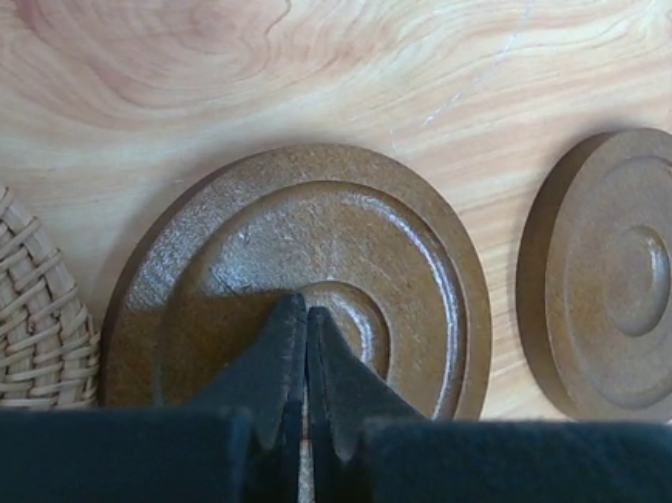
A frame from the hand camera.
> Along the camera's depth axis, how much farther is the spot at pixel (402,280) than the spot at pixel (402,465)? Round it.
Roughly 5 inches.
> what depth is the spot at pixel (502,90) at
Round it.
Roughly 8 inches.
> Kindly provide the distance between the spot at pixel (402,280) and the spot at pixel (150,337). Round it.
Roughly 3 inches.
